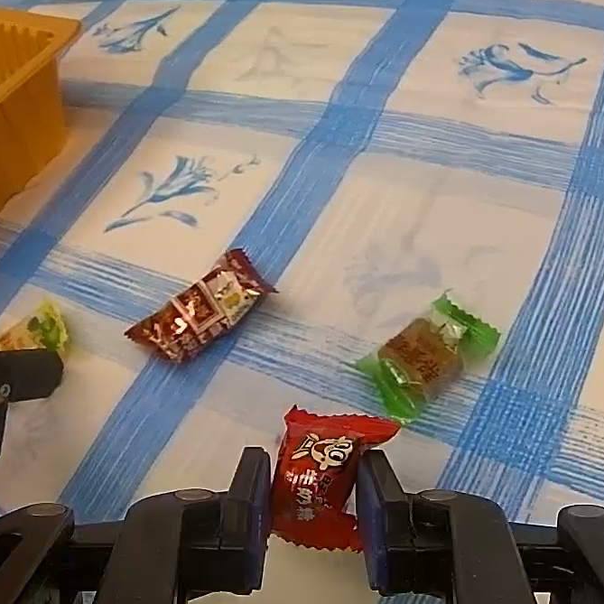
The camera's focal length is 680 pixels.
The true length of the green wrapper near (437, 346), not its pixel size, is 3.8 cm.
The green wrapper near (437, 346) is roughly 2.2 cm across.
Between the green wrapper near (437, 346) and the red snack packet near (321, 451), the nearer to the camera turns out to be the red snack packet.
